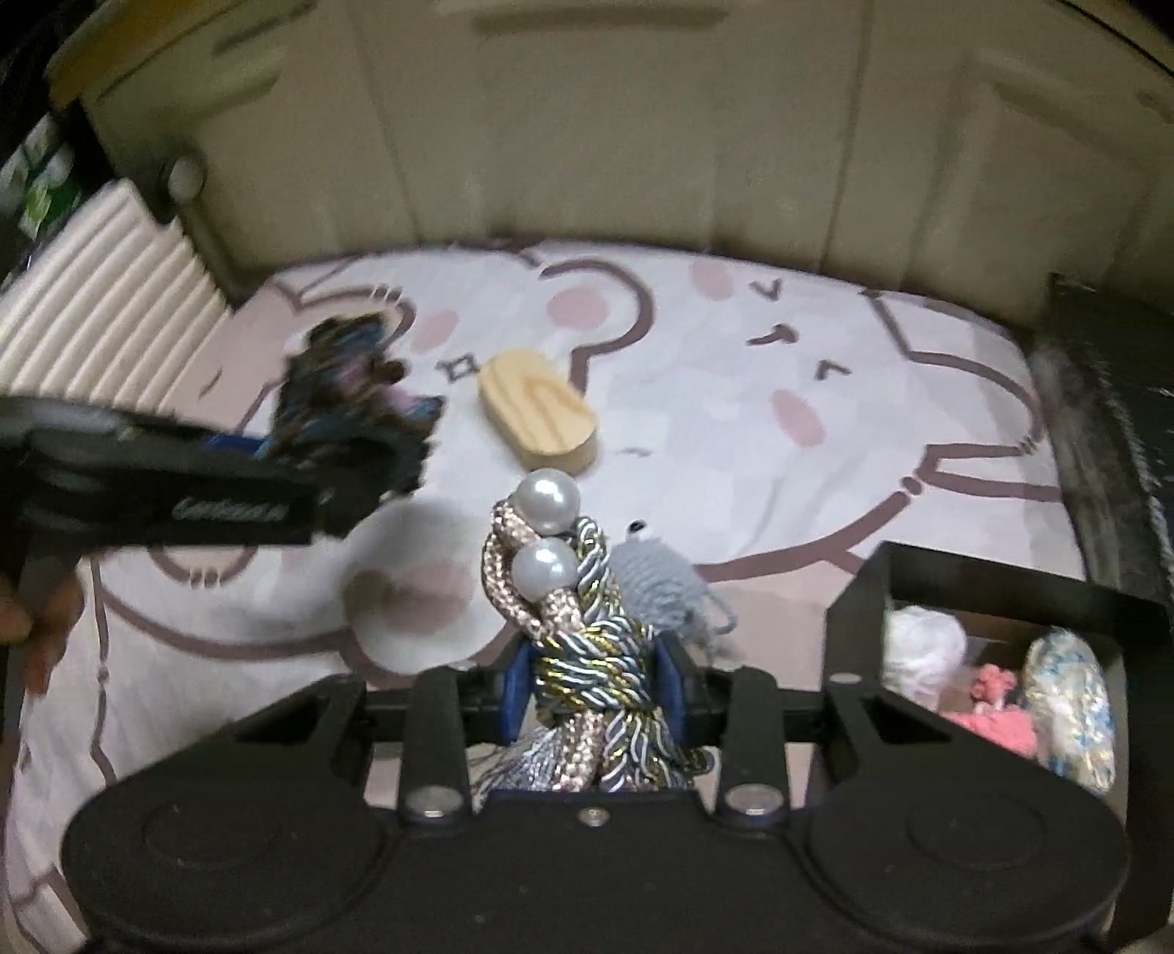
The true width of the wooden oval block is 0.05 m.
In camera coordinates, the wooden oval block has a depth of 0.29 m.
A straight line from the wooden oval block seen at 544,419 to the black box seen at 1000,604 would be 0.25 m long.
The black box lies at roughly 0.20 m from the camera.
